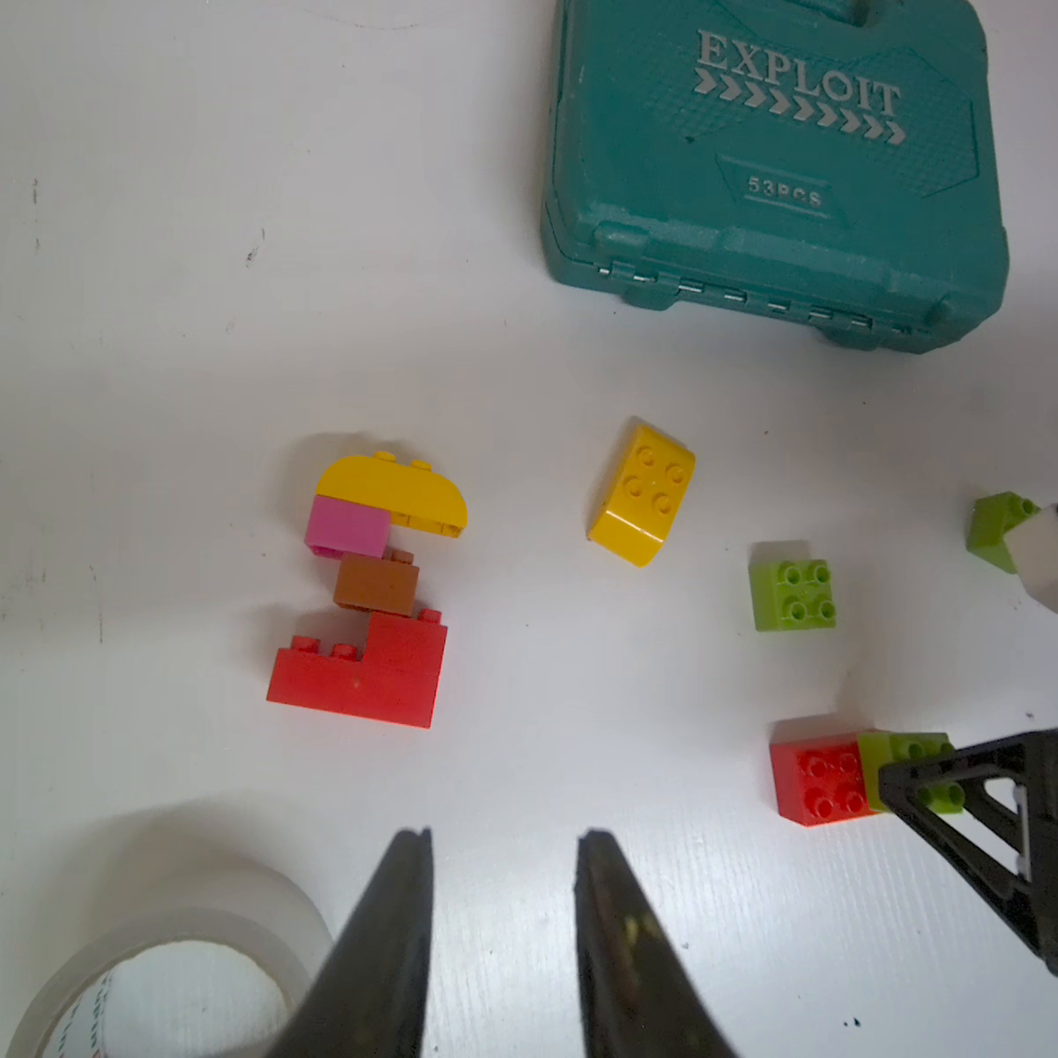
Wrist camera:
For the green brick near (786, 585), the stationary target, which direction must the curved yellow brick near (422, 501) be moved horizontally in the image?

Right

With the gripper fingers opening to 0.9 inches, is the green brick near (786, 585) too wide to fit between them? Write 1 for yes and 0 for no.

1

